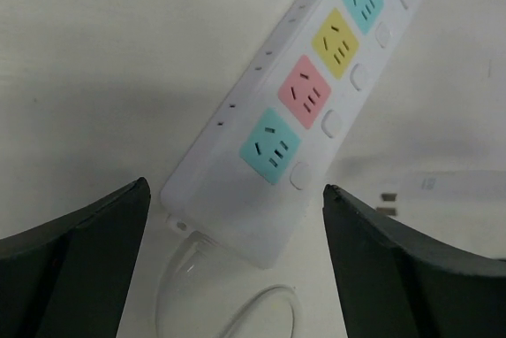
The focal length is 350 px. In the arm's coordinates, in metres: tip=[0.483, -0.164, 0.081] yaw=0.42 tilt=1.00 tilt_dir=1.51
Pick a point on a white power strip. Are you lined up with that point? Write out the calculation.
White power strip: pixel (241, 189)
Where the gripper would land if lowered straight down: (197, 181)
Gap right in the picture ≈ 0.027 m
Gap up in the picture ≈ -0.006 m
Picture right, in the arm's axes = (cos(yaw), sin(yaw)) = (cos(0.42), sin(0.42)) = (0.913, 0.408)
Picture up, in the arm's axes = (-sin(yaw), cos(yaw)) = (-0.408, 0.913)
Move = gap right · picture right + gap up · picture up = 0.027 · (0.913, 0.408) + (-0.006) · (-0.408, 0.913) = (0.027, 0.006) m
New position = tip + move = (0.483, -0.164) + (0.027, 0.006) = (0.510, -0.158) m
Distance to move = √(0.027² + 0.006²) = 0.028 m
Lined up (within 0.02 m)? 0.028 ≥ 0.02, so no
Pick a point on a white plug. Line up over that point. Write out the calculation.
White plug: pixel (471, 210)
Where the gripper would land if lowered straight down: (197, 181)
Gap right in the picture ≈ 0.098 m
Gap up in the picture ≈ -0.010 m
Picture right, in the arm's axes = (cos(yaw), sin(yaw)) = (cos(0.42), sin(0.42)) = (0.913, 0.408)
Picture up, in the arm's axes = (-sin(yaw), cos(yaw)) = (-0.408, 0.913)
Move = gap right · picture right + gap up · picture up = 0.098 · (0.913, 0.408) + (-0.010) · (-0.408, 0.913) = (0.094, 0.031) m
New position = tip + move = (0.483, -0.164) + (0.094, 0.031) = (0.577, -0.133) m
Distance to move = √(0.094² + 0.031²) = 0.099 m
Lined up to begin with (within 0.02 m)? 0.099 ≥ 0.02, so no
